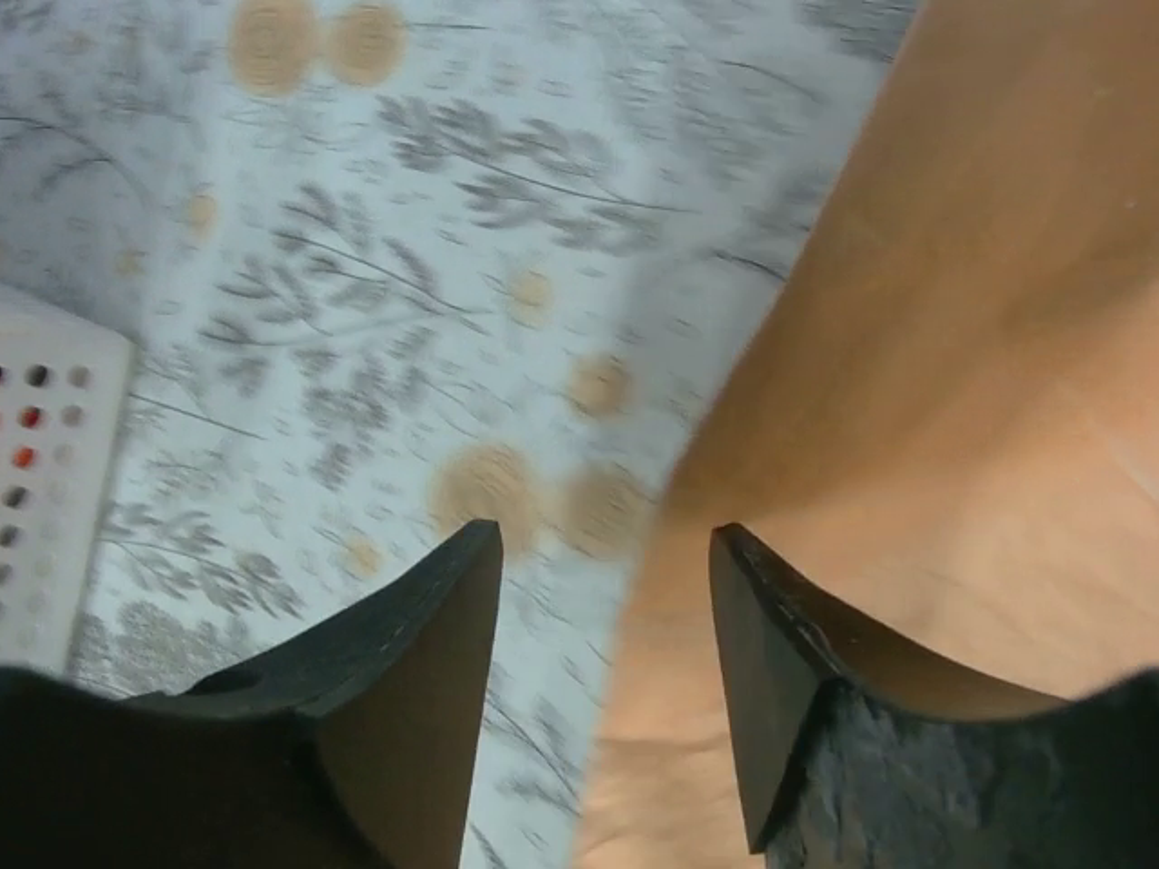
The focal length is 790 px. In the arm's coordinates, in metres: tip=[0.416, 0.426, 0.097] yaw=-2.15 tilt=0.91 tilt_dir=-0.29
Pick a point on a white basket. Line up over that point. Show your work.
White basket: pixel (0, 362)
Spot straight below the gripper: (707, 500)
Gap right in the image ≈ -0.215 m
Gap up in the image ≈ 0.042 m
Image right, in the arm's axes = (cos(yaw), sin(yaw)) = (cos(-2.15), sin(-2.15)) = (-0.547, -0.837)
Image up, in the arm's axes = (-sin(yaw), cos(yaw)) = (0.837, -0.547)
Move = gap right × image right + gap up × image up = -0.215 × (-0.547, -0.837) + 0.042 × (0.837, -0.547) = (0.153, 0.157) m
New position = tip + move = (0.416, 0.426) + (0.153, 0.157) = (0.569, 0.583) m
Distance to move = √(0.153² + 0.157²) = 0.219 m
Lined up already (within 0.02 m)? 0.219 ≥ 0.02, so no
